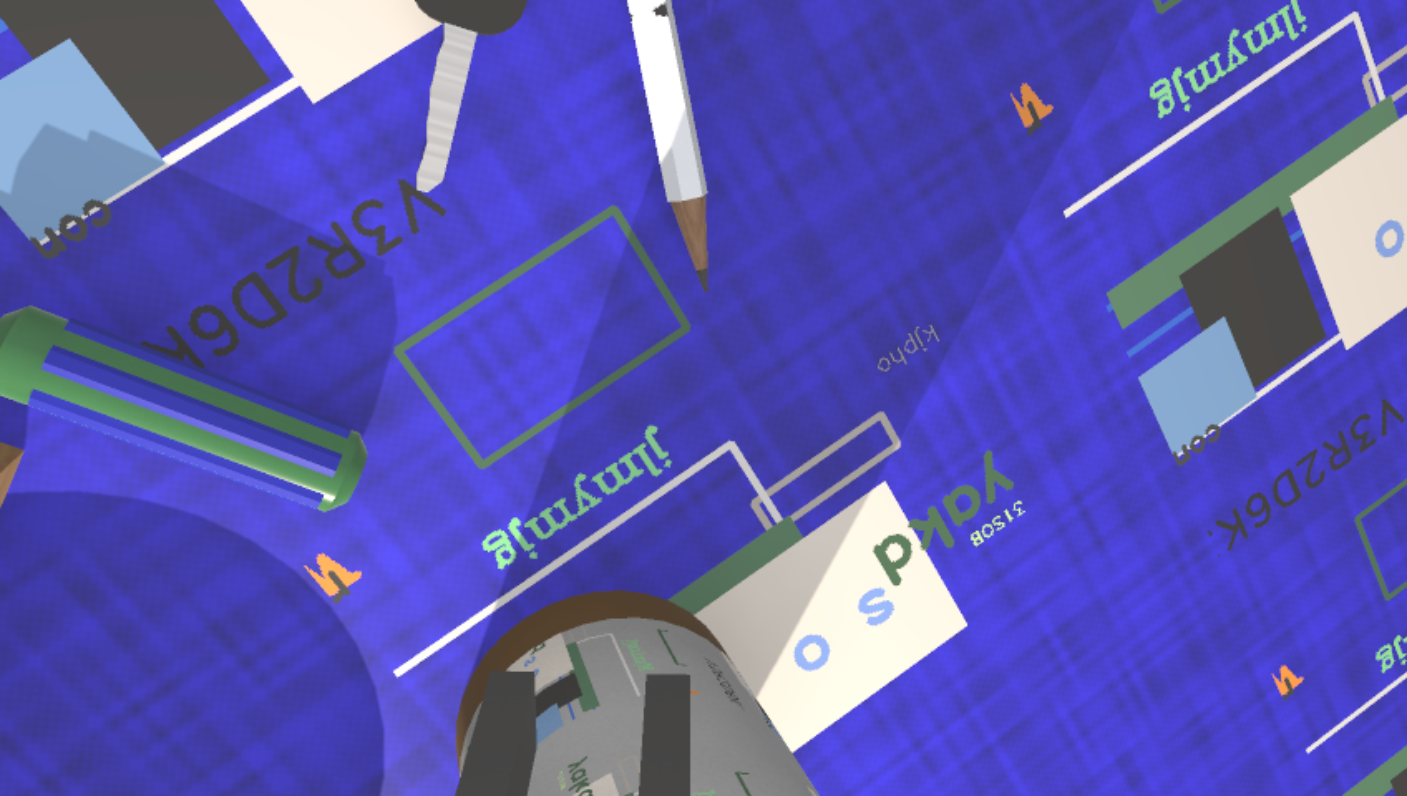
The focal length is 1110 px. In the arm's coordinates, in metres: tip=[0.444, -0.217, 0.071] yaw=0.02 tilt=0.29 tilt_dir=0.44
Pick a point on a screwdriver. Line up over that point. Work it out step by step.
Screwdriver: at (176, 410)
Spot straight below the gripper: (499, 454)
Error right in the picture ≈ -0.060 m
Error up in the picture ≈ 0.017 m
Picture right, in the arm's axes = (cos(yaw), sin(yaw)) = (cos(0.02), sin(0.02)) = (1.000, 0.020)
Picture up, in the arm's axes = (-sin(yaw), cos(yaw)) = (-0.020, 1.000)
Move = error right * picture right + error up * picture up = -0.060 * (1.000, 0.020) + 0.017 * (-0.020, 1.000) = (-0.060, 0.016) m
Target = tip + move = (0.444, -0.217) + (-0.060, 0.016) = (0.384, -0.201) m
Distance to move = sqrt((-0.060)^2 + 0.016^2) = 0.062 m
Lined up to begin with (within 0.02 m)? 0.062 >= 0.02, so no
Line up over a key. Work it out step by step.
Key: at (455, 70)
Spot straight below the gripper: (499, 454)
Error right in the picture ≈ -0.007 m
Error up in the picture ≈ 0.079 m
Picture right, in the arm's axes = (cos(yaw), sin(yaw)) = (cos(0.02), sin(0.02)) = (1.000, 0.020)
Picture up, in the arm's axes = (-sin(yaw), cos(yaw)) = (-0.020, 1.000)
Move = error right * picture right + error up * picture up = -0.007 * (1.000, 0.020) + 0.079 * (-0.020, 1.000) = (-0.009, 0.079) m
Target = tip + move = (0.444, -0.217) + (-0.009, 0.079) = (0.435, -0.138) m
Distance to move = sqrt((-0.009)^2 + 0.079^2) = 0.080 m
Lined up to begin with (within 0.02 m)? 0.080 >= 0.02, so no
